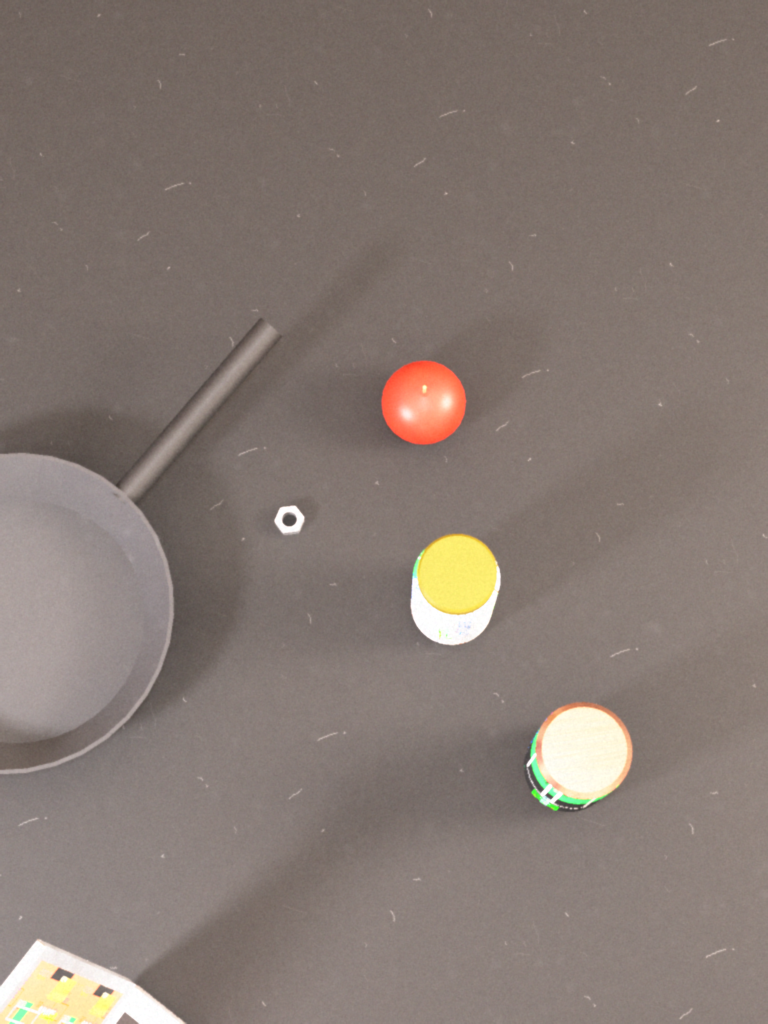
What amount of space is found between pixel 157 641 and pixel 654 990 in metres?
0.44

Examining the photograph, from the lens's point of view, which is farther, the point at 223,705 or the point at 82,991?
the point at 223,705

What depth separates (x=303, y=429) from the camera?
4.776 feet

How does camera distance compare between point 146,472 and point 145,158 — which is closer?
point 146,472

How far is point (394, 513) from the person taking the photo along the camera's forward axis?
1.44 m

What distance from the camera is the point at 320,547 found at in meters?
1.43

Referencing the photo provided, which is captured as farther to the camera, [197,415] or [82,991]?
[197,415]

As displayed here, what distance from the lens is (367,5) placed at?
5.054 feet

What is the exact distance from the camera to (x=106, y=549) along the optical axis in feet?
4.69

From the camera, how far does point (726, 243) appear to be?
1.49m

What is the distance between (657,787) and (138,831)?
1.266 ft

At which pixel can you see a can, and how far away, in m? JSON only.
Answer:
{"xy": [577, 757], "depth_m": 1.274}

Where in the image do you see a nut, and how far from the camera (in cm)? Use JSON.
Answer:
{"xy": [287, 512], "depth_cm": 143.3}

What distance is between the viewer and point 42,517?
143.5 cm

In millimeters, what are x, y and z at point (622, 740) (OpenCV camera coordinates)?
(163, 156, 1277)

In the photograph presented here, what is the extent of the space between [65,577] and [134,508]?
83 mm

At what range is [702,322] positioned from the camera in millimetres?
1476

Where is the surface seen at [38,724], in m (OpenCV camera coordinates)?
(-0.258, 0.159, 1.398)

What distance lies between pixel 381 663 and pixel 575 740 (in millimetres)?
194
